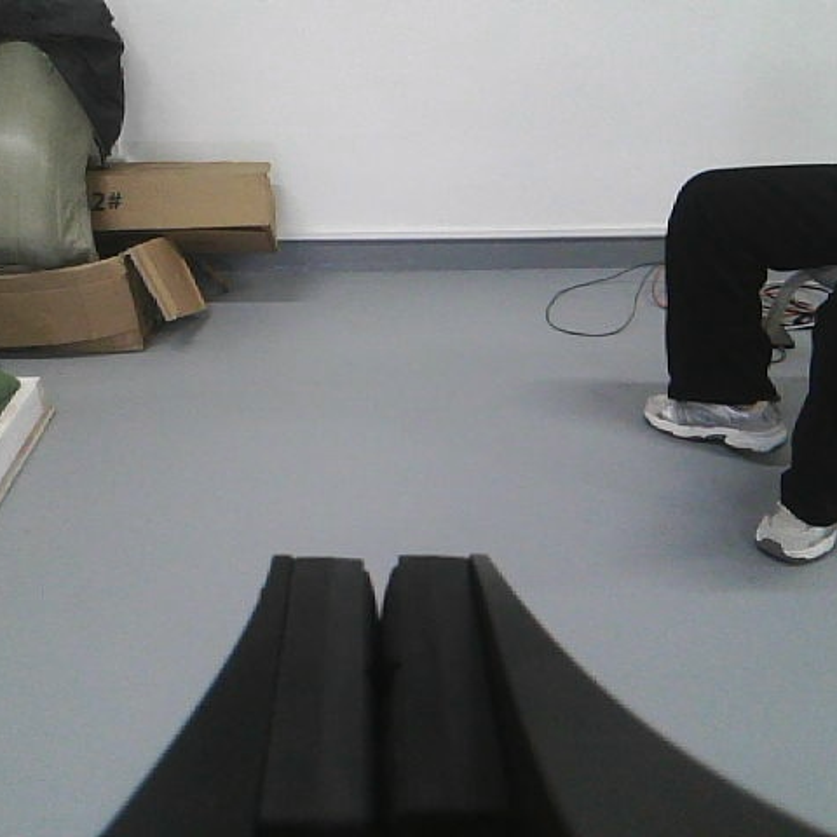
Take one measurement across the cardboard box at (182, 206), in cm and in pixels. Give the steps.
True span ≈ 24.1 cm
Edge pixels: (182, 163), (182, 248)
Span in the image = 248 - 163 = 85 px
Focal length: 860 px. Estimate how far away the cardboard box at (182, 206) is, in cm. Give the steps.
Distance from the camera = focal length × true span / span in the image = 860 × 24.1 / 85 = 243.8 cm
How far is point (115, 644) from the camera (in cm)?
134.1
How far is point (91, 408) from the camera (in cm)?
198.8
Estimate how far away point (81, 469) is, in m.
1.766
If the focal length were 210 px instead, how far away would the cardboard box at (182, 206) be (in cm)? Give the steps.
Distance from the camera = focal length × true span / span in the image = 210 × 24.1 / 85 = 59.5 cm
